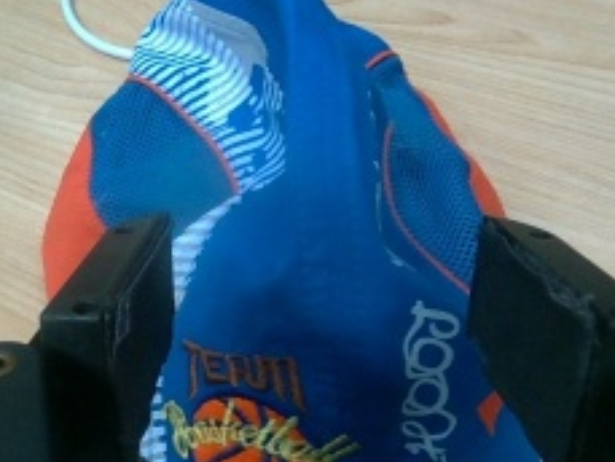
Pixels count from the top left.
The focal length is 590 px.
What's the camera's distance to the blue-orange cap at 302,245 in mm? Number only. It may not be in the frame, in which case answer 'absent'.
119

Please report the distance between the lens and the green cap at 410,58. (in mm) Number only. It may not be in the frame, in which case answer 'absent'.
absent

